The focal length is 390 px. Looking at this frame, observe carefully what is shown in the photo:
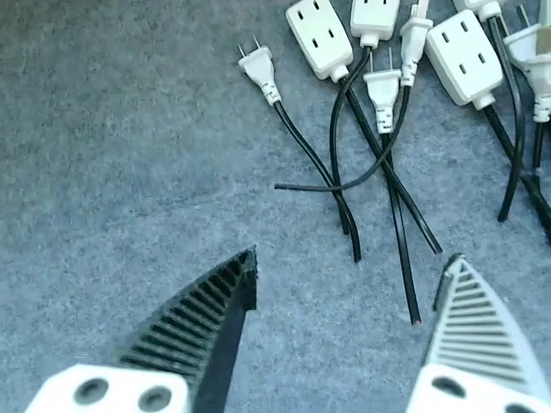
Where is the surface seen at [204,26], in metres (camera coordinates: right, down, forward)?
(-0.054, -0.140, 0.303)

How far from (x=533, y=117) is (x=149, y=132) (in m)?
0.272

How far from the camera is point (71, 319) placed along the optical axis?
1.073ft

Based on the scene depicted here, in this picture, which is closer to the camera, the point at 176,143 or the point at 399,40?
the point at 399,40

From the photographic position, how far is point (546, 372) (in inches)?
9.60

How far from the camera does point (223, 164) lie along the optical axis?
0.296 meters

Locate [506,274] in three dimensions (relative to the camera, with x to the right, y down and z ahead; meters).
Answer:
(0.148, 0.043, 0.250)

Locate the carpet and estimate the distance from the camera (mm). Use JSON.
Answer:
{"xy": [129, 173], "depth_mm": 315}

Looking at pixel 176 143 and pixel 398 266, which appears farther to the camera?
pixel 176 143

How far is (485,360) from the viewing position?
0.081 m

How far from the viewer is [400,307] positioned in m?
0.265

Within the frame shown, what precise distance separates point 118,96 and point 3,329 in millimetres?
230

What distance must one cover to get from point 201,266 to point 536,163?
23.9 cm

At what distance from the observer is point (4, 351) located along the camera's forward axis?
0.343 m

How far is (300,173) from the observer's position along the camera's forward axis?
28.2 centimetres

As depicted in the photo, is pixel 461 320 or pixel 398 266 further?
pixel 398 266

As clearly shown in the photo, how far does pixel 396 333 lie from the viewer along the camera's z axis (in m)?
0.265

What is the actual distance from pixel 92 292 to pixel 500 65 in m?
0.341
